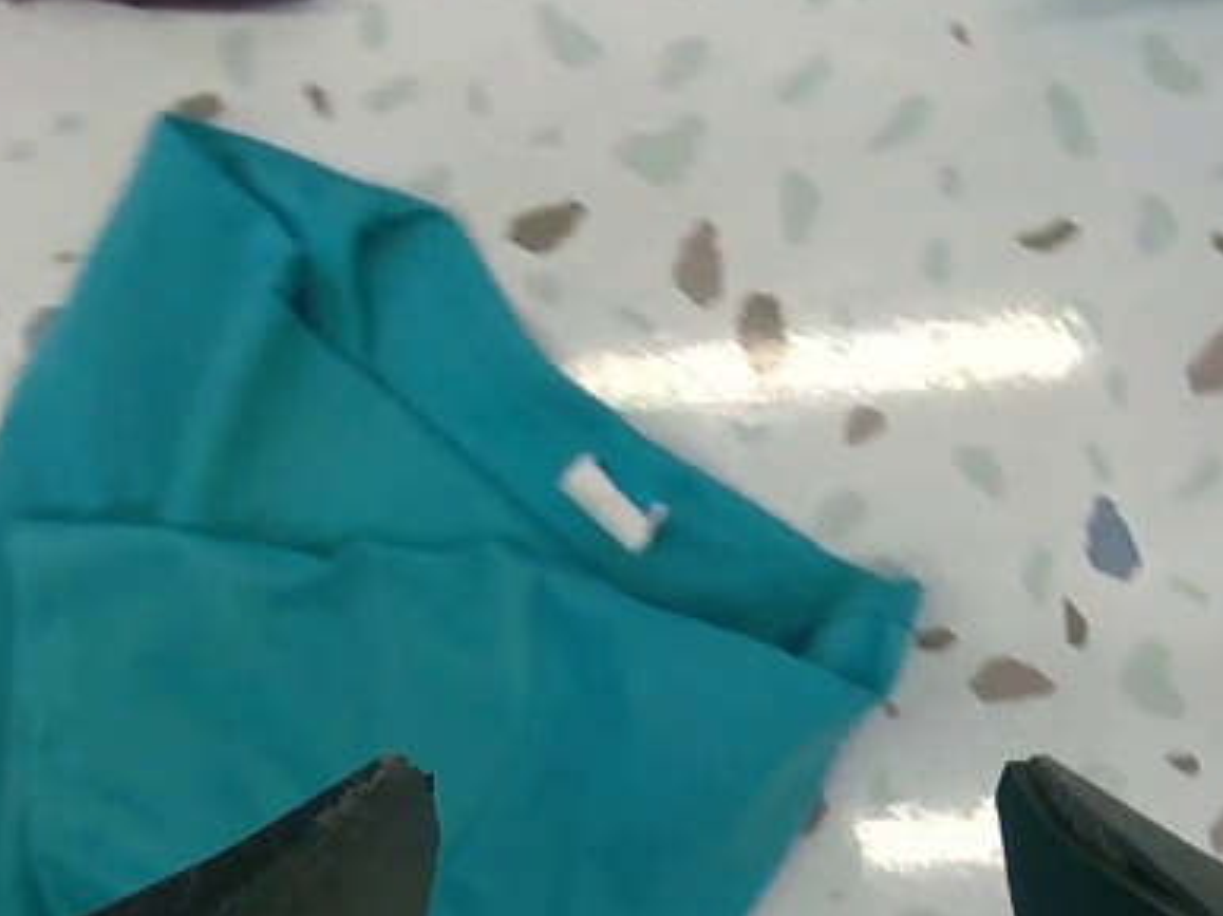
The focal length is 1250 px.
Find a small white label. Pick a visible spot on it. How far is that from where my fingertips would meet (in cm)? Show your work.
Where the fingertips would meet: pixel (710, 788), depth ≈ 14.9 cm
Small white label: pixel (587, 483), depth ≈ 31.4 cm
Ahead = object depth - fingertip depth = 31.4 - 14.9 = 16.5 cm
Right of the fingertips ≈ -3.2 cm
Down from the fingertips ≈ -5.7 cm
Distance = √(ahead² + right² + down²) = √(16.5² + (-3.2)² + (-5.7)²) = 17.7 cm
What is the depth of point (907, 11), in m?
0.30
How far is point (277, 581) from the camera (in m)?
0.30
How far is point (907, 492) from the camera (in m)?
0.32
